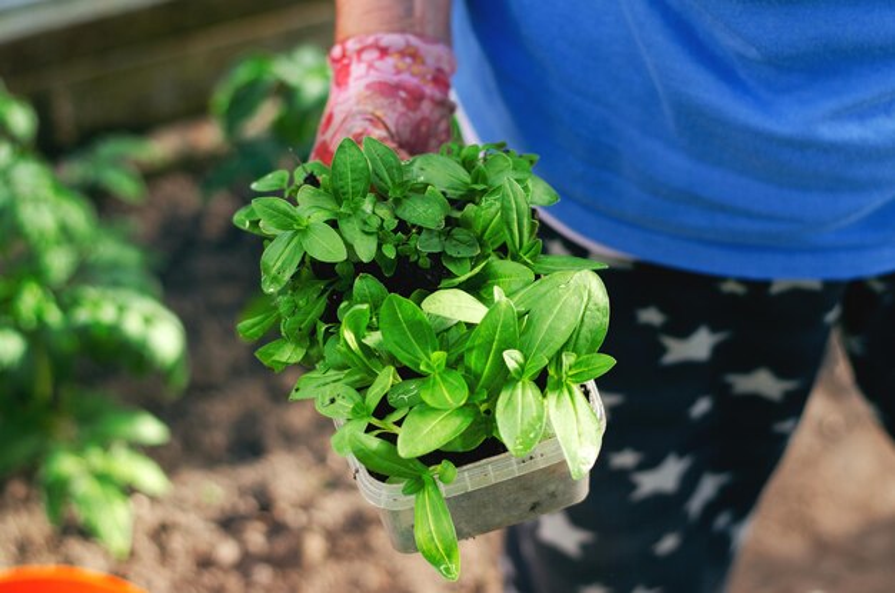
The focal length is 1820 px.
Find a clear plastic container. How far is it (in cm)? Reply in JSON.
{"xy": [485, 492], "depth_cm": 100.3}
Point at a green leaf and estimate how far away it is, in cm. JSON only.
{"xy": [435, 530], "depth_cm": 95.4}
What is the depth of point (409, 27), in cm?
115.3
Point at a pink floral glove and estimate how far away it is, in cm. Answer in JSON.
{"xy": [388, 93], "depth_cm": 113.4}
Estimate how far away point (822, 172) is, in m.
1.147
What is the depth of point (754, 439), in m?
1.387
